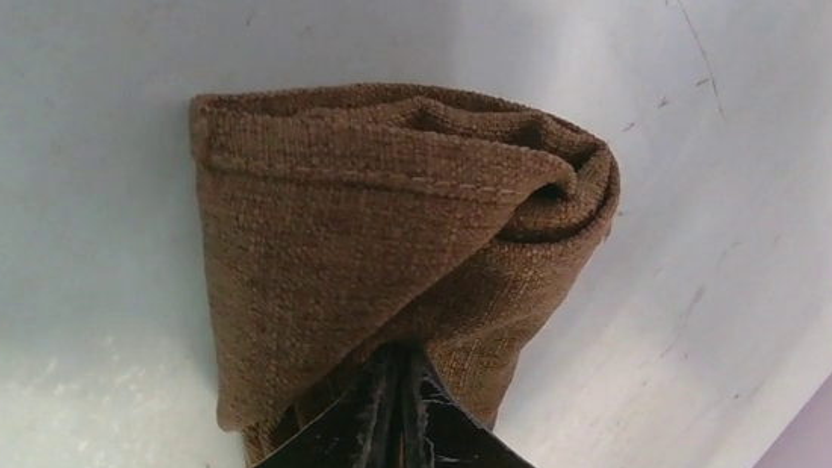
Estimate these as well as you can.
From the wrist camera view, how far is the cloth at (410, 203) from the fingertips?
around 5cm

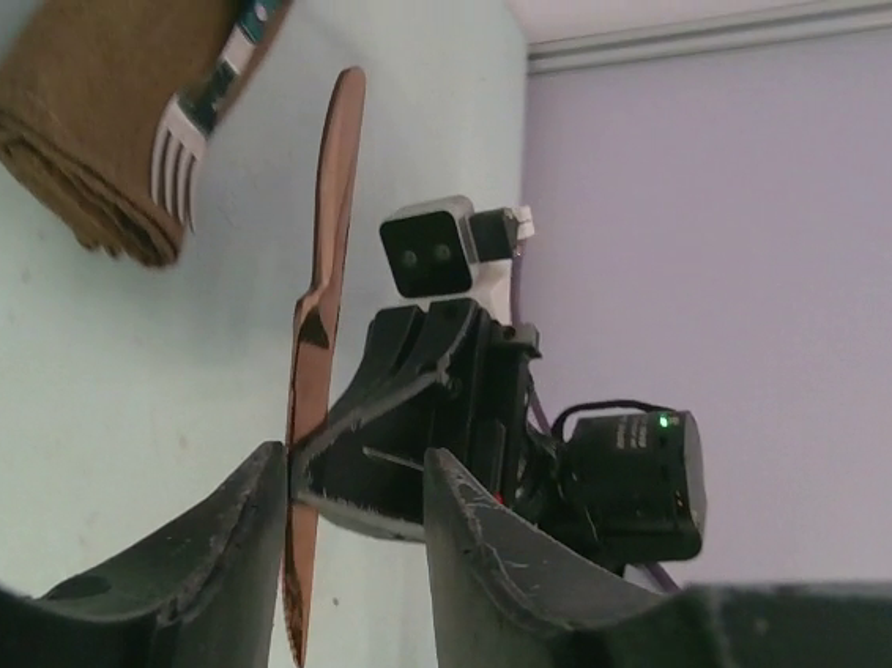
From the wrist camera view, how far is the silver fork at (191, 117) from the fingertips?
around 19cm

